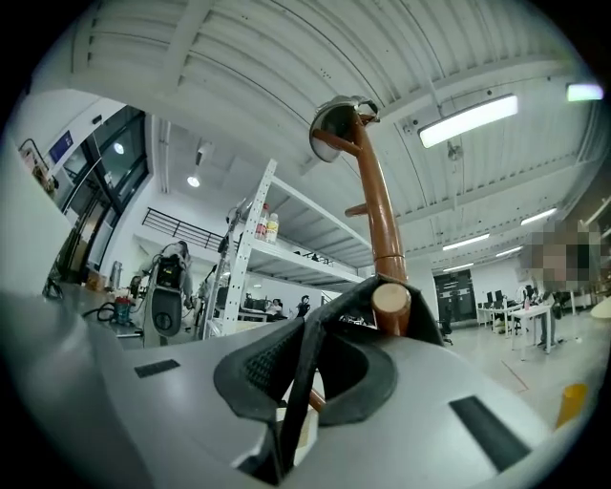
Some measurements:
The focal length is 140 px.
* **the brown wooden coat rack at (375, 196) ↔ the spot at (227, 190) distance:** 18.5 ft
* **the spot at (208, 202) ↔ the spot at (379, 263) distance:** 23.0 ft
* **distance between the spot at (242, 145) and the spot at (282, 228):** 3.7 ft
